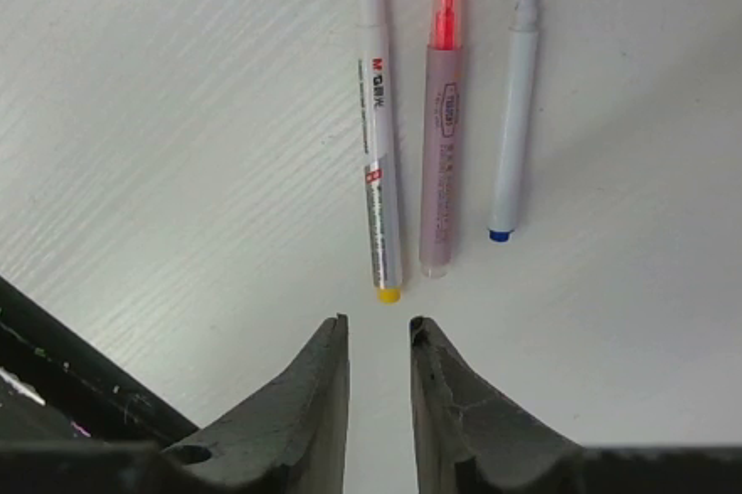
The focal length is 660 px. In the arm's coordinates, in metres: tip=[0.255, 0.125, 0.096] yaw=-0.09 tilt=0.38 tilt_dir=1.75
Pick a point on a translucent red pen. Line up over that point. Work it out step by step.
Translucent red pen: at (445, 42)
Where the gripper would land: (406, 179)
Gap right in the image ≈ 0.011 m
Gap up in the image ≈ 0.047 m
Image right, in the arm's axes = (cos(yaw), sin(yaw)) = (cos(-0.09), sin(-0.09)) = (0.996, -0.090)
Image up, in the arm's axes = (-sin(yaw), cos(yaw)) = (0.090, 0.996)
Move = gap right × image right + gap up × image up = 0.011 × (0.996, -0.090) + 0.047 × (0.090, 0.996) = (0.015, 0.046) m
Target = tip + move = (0.255, 0.125) + (0.015, 0.046) = (0.270, 0.171) m
Distance to move = √(0.015² + 0.046²) = 0.048 m
Lined up before the move (within 0.02 m)? 0.048 ≥ 0.02, so no
